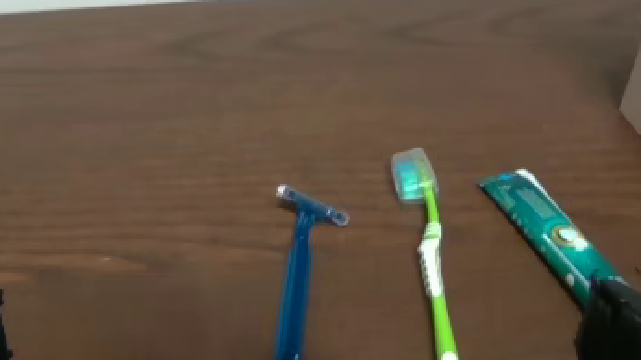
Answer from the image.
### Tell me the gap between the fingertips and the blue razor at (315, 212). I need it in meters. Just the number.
0.256

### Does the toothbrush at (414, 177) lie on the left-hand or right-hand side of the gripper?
right

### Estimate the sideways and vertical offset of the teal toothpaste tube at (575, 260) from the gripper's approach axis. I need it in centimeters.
right: 14.7, then down: 12.8

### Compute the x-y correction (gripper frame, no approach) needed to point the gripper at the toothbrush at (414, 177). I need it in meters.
right: 0.080, then down: 0.125

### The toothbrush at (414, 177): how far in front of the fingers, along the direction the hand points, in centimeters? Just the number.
23.3

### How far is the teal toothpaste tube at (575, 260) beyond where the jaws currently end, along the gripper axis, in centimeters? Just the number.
16.2

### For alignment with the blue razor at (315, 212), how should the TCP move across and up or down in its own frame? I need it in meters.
right: 0.021, then down: 0.138

